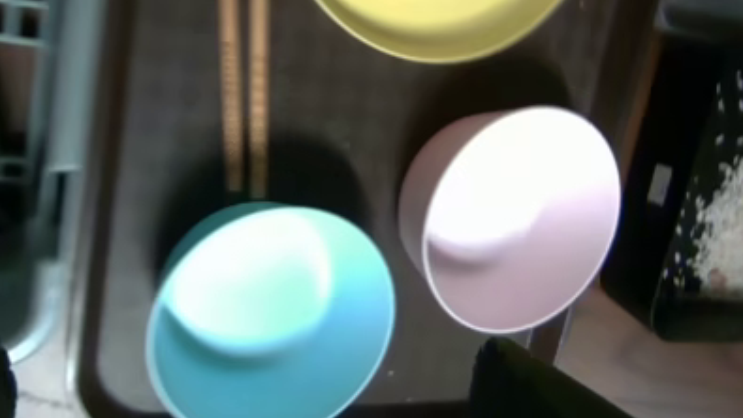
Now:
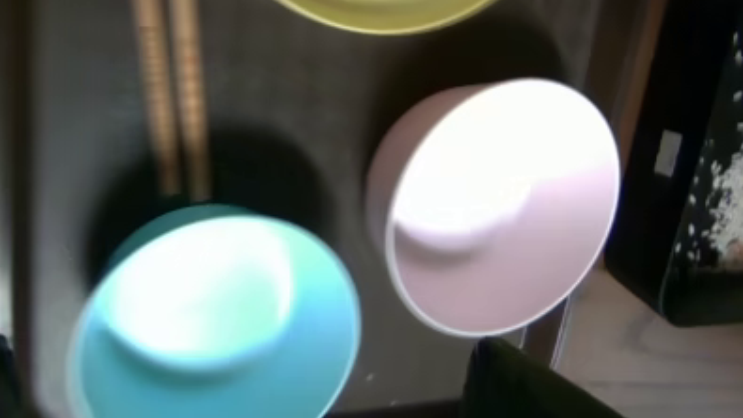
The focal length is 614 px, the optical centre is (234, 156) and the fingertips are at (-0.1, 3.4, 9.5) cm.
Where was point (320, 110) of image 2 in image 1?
[366, 126]
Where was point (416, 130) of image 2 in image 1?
[451, 146]
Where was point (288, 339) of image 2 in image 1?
[324, 329]
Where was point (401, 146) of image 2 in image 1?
[437, 160]
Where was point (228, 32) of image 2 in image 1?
[293, 53]
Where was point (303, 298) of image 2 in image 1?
[341, 291]
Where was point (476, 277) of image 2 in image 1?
[493, 283]
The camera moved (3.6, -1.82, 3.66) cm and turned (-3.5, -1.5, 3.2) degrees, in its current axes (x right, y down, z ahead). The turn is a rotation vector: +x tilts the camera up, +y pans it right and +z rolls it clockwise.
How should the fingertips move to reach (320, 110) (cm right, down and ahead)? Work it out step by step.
In image 1: (366, 126)
Lens distortion: small
With the camera's turn undone = (366, 126) rotated by (3.5, 1.5, -3.2) degrees = (381, 80)
Shift in x = 381 - 320 = 61 px
Pixels from centre = 381 - 234 = 147 px
Depth = (focal length × move right - pixels from centre × move ahead) / shift = (614 × 3.6 - 147 × 3.66) / 61 = (2210.4 - 538.02) / 61 = 1672.38 / 61 = 27.4 cm
Right of the camera = (x - centre x) × depth / focal length = (320 - 234) × 27.4 / 614 = 3.8 cm
Down from the camera = (y - centre y) × depth / focal length = (110 - 156) × 27.4 / 614 = -2.1 cm
From the fingertips = (right, down, depth) - fingertips = (3.8, -2.1, 27.4) - (-0.1, 3.4, 9.5) = (3.9, -5.5, 17.9) cm
If I closed now, would that point be between the fingertips? no
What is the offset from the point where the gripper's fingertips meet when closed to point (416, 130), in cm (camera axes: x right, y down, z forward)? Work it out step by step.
In image 1: (451, 146)
Lens distortion: small
With the camera's turn undone = (451, 146) rotated by (3.5, 1.5, -3.2) degrees = (468, 95)
Shift in x = 468 - 416 = 52 px
Pixels from centre = 468 - 234 = 234 px
Depth = (focal length × move right - pixels from centre × move ahead) / shift = (614 × 3.6 - 234 × 3.66) / 52 = (2210.4 - 856.44) / 52 = 1353.96 / 52 = 26.0 cm
Right of the camera = (x - centre x) × depth / focal length = (416 - 234) × 26.0 / 614 = 7.7 cm
Down from the camera = (y - centre y) × depth / focal length = (130 - 156) × 26.0 / 614 = -1.1 cm
From the fingertips = (right, down, depth) - fingertips = (7.7, -1.1, 26.0) - (-0.1, 3.4, 9.5) = (7.8, -4.5, 16.5) cm
If I closed now, would that point be between the fingertips? no
